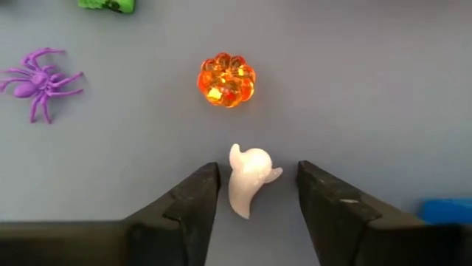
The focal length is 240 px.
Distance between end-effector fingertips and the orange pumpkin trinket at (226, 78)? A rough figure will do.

4 centimetres

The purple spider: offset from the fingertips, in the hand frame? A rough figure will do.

9 centimetres to the left, 4 centimetres up, 1 centimetre forward

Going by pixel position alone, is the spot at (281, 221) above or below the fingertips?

below

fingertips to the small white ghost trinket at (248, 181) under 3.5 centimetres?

yes

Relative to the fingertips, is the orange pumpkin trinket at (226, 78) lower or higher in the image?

higher

